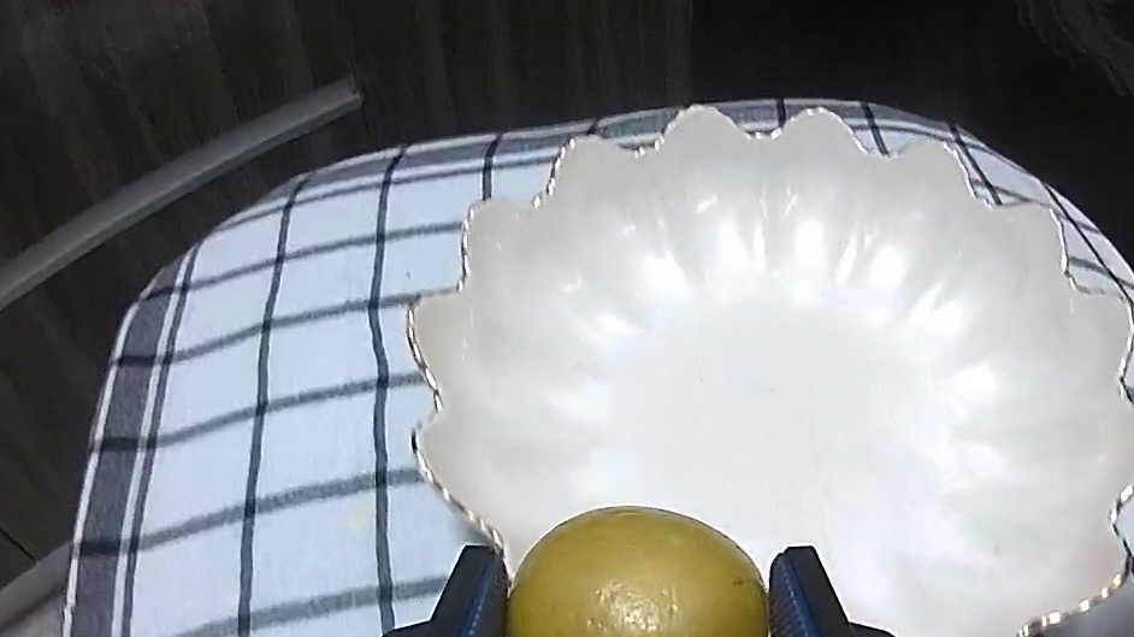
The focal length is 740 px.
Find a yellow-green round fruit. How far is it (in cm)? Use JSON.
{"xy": [635, 613], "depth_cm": 9.8}
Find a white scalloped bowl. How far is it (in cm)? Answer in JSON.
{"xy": [789, 336], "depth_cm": 33.7}
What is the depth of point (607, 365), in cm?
32.5
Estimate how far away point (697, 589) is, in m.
0.100
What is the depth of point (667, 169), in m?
0.346
